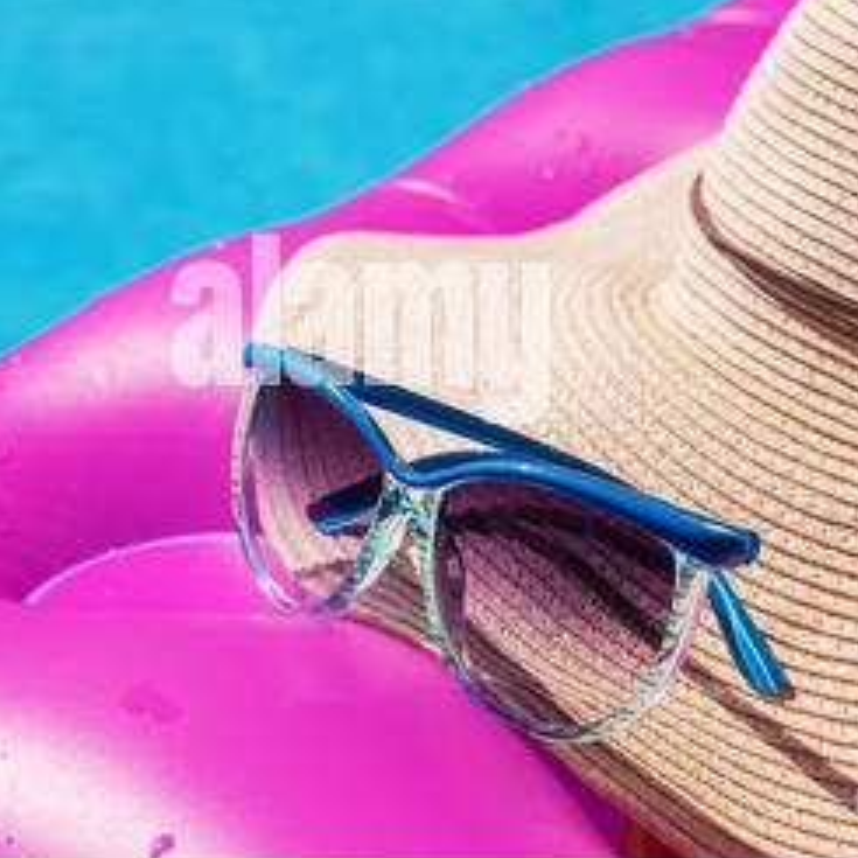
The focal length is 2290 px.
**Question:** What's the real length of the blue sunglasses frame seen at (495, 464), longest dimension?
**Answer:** 142mm

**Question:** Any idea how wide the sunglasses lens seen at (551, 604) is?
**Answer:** 55mm

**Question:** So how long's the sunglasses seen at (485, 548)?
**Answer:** 147mm

